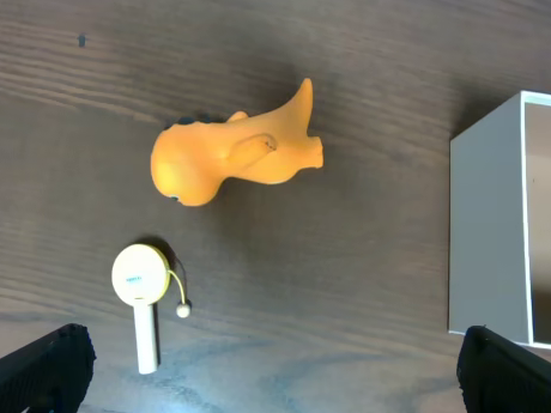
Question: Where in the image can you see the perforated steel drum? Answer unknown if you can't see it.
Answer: unknown

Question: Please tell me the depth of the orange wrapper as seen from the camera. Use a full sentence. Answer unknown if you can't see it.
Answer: unknown

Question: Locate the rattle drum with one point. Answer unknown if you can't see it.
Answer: x=143, y=291

